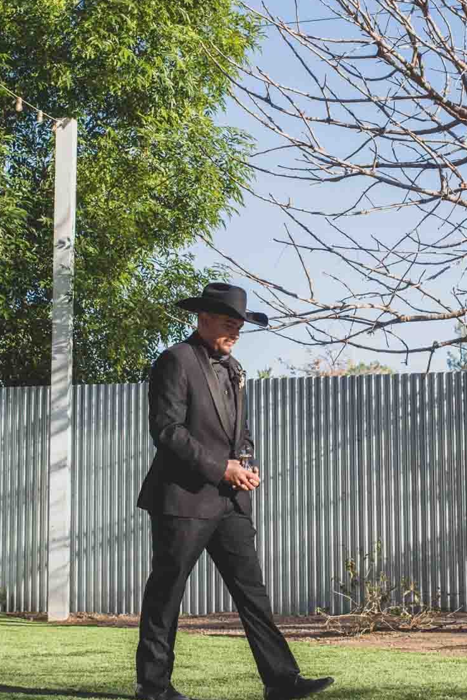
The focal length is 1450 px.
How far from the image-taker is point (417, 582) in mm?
12209

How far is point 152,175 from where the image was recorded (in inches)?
771

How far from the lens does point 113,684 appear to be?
7506 mm

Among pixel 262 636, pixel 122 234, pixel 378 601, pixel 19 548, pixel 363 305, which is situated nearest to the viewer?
pixel 262 636

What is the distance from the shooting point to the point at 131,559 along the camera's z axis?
1363cm

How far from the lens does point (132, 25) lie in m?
19.0

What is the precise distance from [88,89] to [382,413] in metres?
8.48

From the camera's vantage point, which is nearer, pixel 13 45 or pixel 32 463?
pixel 32 463

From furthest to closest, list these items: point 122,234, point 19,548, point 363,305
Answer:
point 122,234
point 19,548
point 363,305

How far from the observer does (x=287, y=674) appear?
21.8 feet

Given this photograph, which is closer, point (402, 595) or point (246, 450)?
point (246, 450)

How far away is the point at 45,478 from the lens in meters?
14.2

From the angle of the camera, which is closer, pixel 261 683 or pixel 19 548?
pixel 261 683

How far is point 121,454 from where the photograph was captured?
13.7 metres

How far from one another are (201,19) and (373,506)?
9910 mm

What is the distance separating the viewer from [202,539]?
676cm

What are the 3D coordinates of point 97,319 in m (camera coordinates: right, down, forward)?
(-1.80, -0.41, 19.23)

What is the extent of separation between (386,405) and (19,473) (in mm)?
3920

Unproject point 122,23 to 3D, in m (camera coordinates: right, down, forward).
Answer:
(-1.49, -4.37, 19.28)

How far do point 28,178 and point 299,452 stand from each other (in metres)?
7.94

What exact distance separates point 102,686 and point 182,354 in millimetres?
1838

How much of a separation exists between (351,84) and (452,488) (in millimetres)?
4722

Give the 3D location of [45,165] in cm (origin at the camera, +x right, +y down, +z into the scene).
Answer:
(-256, -251, 1966)
